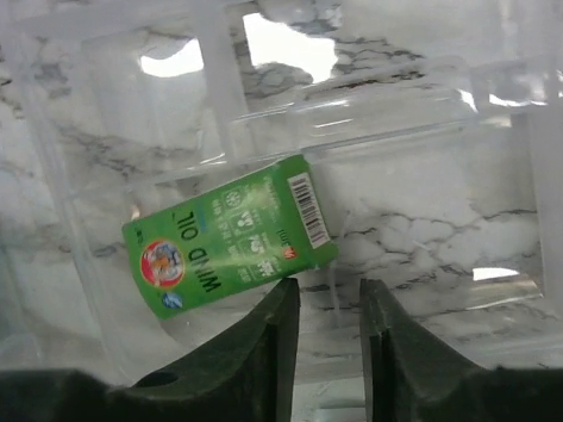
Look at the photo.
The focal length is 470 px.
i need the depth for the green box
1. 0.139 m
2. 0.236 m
1.
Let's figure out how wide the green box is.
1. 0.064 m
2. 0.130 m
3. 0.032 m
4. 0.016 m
3.
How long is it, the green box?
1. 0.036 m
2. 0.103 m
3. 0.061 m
3.
